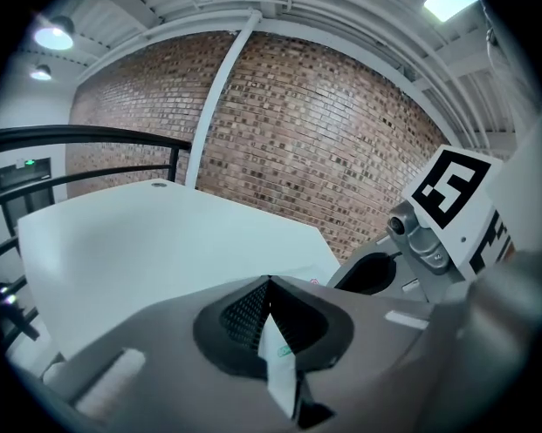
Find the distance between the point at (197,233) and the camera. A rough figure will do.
29 centimeters.

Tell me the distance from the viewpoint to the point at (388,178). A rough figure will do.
108 centimeters.

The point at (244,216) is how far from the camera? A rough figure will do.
46 centimeters.

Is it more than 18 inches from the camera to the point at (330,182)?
Yes.

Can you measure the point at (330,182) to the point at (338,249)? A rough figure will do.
76 centimeters.

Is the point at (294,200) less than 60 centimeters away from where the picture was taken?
No.

